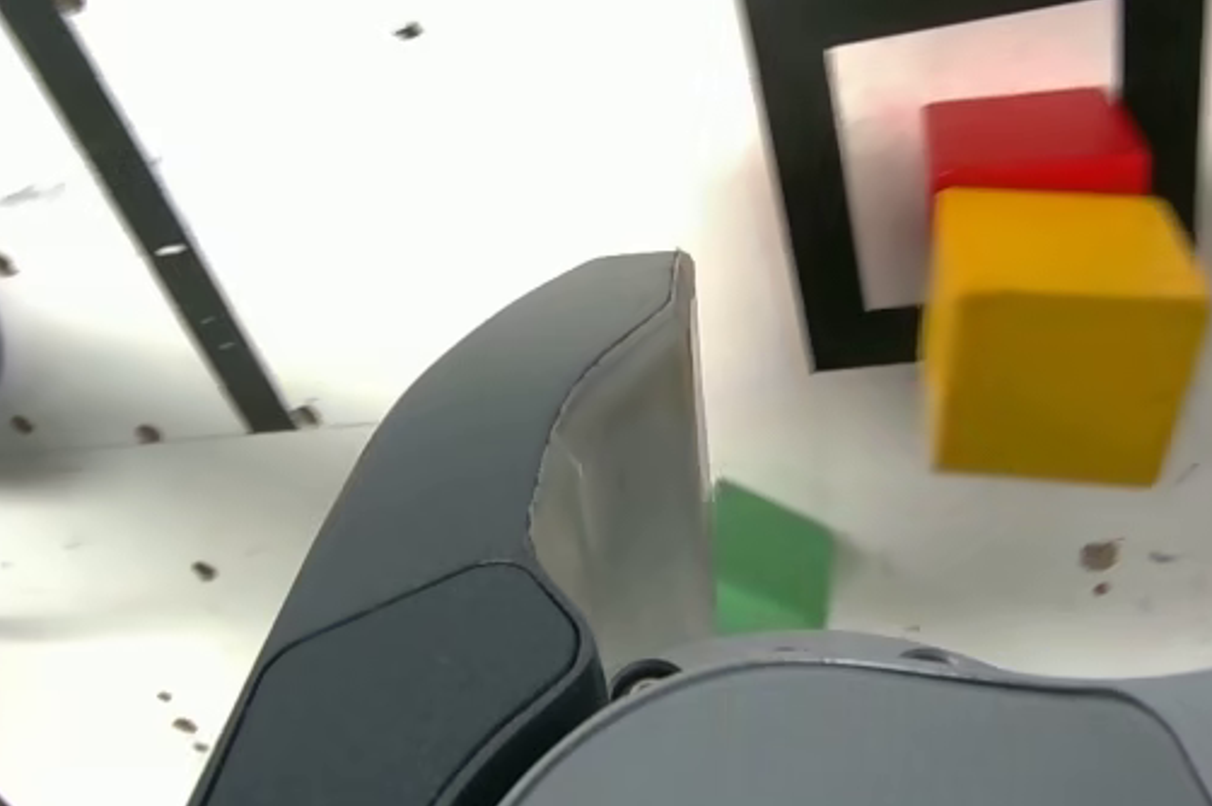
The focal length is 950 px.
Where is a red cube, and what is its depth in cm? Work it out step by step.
Pixel: (1056, 141)
Opposite edges: (928, 141), (1143, 141)
Apparent span = 1143 − 928 = 215 px
True span ≈ 4.1 cm
Distance = focal length × true span / apparent span = 950 × 4.1 / 215 = 18.1 cm
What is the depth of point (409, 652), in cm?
6.9
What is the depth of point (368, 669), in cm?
6.9
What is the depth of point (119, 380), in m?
0.312
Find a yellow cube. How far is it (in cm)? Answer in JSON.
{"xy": [1065, 317], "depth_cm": 15.2}
